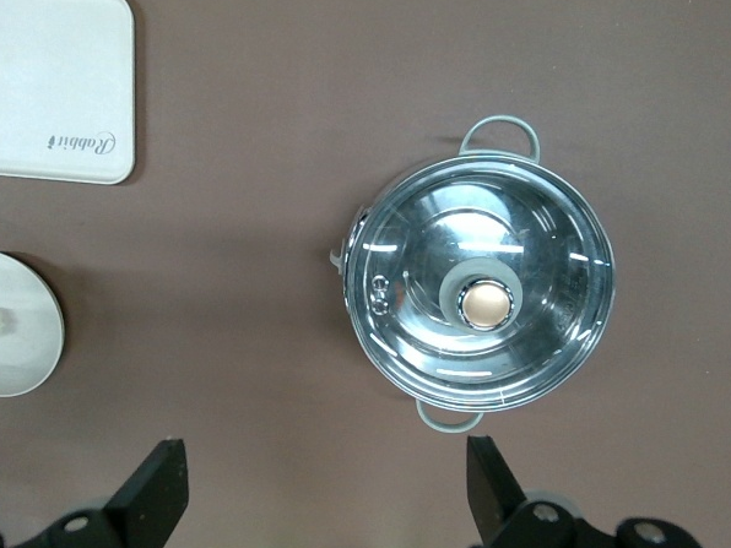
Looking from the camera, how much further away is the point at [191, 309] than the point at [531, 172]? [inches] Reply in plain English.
Roughly 6.9 inches farther from the camera.
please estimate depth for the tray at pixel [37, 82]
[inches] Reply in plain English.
22.0 inches, roughly.
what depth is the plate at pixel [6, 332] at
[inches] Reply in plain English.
24.6 inches from the camera.
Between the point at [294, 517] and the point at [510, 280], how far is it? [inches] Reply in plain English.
Roughly 18.6 inches in a straight line.
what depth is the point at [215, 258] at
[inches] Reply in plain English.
23.1 inches.
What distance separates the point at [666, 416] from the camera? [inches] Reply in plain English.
The camera is 22.9 inches from the point at [666, 416].
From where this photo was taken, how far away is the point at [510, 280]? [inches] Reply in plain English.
Maybe 15.5 inches.
